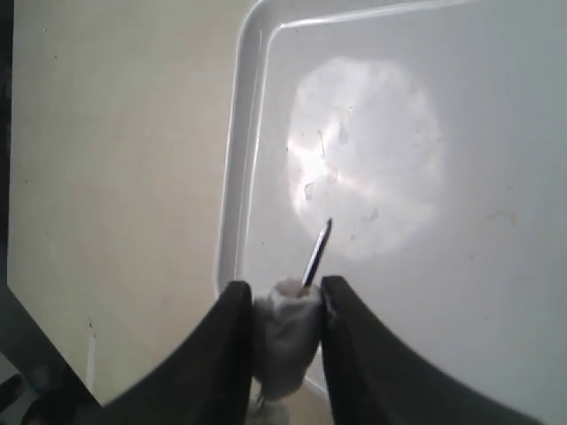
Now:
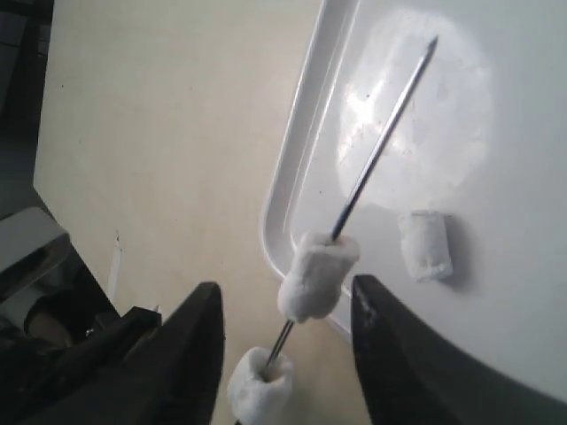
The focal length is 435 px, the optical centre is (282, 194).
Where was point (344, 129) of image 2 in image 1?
[272, 181]
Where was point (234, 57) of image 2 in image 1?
[172, 131]
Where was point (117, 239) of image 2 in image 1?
[90, 325]
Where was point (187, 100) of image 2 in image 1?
[137, 176]
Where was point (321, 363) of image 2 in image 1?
[288, 413]
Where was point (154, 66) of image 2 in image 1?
[105, 150]
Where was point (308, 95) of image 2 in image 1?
[237, 154]
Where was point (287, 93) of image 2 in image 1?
[221, 156]
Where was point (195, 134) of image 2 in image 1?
[148, 207]
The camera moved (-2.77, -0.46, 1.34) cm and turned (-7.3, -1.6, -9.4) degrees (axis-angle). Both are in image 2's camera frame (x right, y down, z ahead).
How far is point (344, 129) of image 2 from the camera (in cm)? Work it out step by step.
Match in image 1: (272, 181)
Lens distortion: small
With the camera's turn undone = (272, 181) rotated by (7.3, 1.6, 9.4) degrees = (291, 125)
Shift in x = 291 − 344 = -53 px
Pixels from centre = 291 − 282 = 9 px
Depth = (focal length × move right − pixels from centre × move ahead) / shift = (435 × (-2.77) − 9 × 1.34) / (-53) = (-1204.95 − 12.06) / (-53) = -1217.01 / (-53) = 23.0 cm
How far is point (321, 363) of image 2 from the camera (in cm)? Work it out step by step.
Match in image 1: (288, 413)
Lens distortion: small
With the camera's turn undone = (288, 413) rotated by (7.3, 1.6, 9.4) degrees = (270, 347)
Shift in x = 270 − 321 = -51 px
Pixels from centre = 270 − 282 = -12 px
Depth = (focal length × move right − pixels from centre × move ahead) / shift = (435 × (-2.77) − (-12) × 1.34) / (-51) = (-1204.95 − (-16.08)) / (-51) = -1188.87 / (-51) = 23.3 cm
